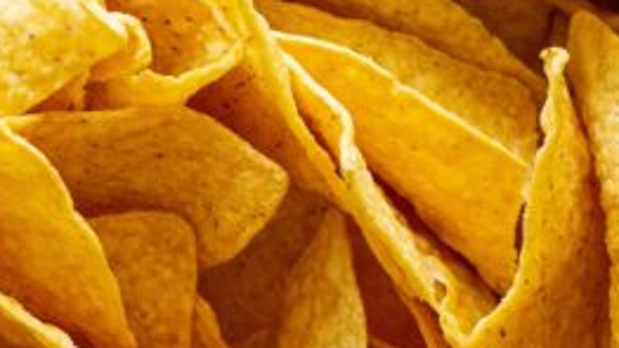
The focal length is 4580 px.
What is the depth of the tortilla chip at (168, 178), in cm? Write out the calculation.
Edges: (22, 121), (263, 230)
Real size: about 3.9 cm
Size in pixels = sqrt((263 - 22)^2 + (230 - 121)^2) = 265 px
Distance from the camera = focal length * real size / size in pixels = 4580 * 3.9 / 265 = 67.4 cm
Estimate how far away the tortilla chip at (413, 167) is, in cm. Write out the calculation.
Edges: (275, 32), (517, 257)
Real size: about 4.8 cm
Size in pixels = sqrt((517 - 275)^2 + (257 - 32)^2) = 330 px
Distance from the camera = focal length * real size / size in pixels = 4580 * 4.8 / 330 = 66.6 cm
